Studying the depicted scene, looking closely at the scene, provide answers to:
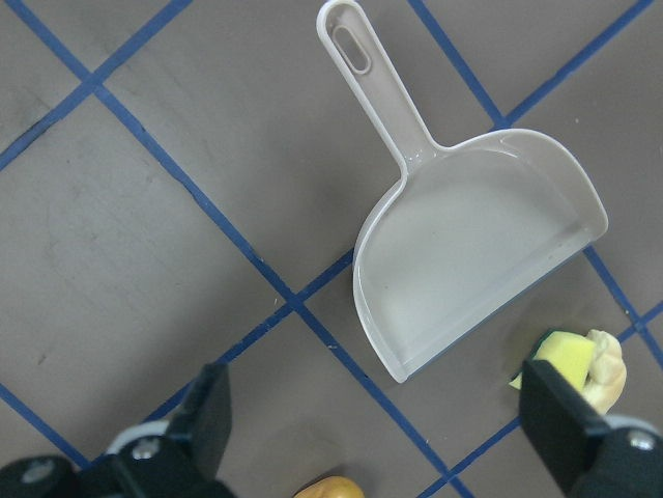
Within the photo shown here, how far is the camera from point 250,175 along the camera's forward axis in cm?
40.2

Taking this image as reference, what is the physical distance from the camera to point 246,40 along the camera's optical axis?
0.382 metres

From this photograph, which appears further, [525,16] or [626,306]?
[626,306]

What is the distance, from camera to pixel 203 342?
423 millimetres

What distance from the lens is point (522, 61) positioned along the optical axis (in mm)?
411

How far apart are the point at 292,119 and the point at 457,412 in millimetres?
313

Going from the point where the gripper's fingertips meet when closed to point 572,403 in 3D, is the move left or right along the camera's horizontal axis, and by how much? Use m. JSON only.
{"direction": "right", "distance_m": 0.043}

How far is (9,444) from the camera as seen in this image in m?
0.419

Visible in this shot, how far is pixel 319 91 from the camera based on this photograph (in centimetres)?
39.6

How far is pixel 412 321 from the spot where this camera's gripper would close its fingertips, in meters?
0.289

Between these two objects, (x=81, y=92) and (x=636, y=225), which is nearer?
(x=81, y=92)

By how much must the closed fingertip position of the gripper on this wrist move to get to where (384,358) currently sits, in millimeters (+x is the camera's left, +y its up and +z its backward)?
(-27, -55, -248)

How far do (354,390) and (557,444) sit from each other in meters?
0.345

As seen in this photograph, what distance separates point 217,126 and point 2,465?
1.150ft

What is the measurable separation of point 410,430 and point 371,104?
30.4 cm

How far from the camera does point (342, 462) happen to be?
46.3 cm

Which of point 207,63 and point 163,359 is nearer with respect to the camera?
point 207,63

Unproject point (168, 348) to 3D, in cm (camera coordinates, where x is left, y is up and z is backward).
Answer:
(14.9, -8.7, -42.0)

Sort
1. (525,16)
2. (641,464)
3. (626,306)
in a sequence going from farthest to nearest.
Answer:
(626,306) > (525,16) > (641,464)

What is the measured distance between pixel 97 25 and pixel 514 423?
50.8cm

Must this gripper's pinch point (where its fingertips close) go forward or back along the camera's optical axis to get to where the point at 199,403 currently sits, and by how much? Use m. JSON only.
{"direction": "back", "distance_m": 0.043}

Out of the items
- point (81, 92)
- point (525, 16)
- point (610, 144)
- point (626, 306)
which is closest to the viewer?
point (81, 92)

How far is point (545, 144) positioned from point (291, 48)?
0.231m

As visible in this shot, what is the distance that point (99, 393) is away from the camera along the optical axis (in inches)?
16.56

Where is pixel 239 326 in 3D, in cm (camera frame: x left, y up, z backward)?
(8.7, -6.9, -42.5)

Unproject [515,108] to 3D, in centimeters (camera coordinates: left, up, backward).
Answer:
(-15.2, 12.0, -41.8)

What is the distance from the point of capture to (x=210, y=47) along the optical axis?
37.9cm
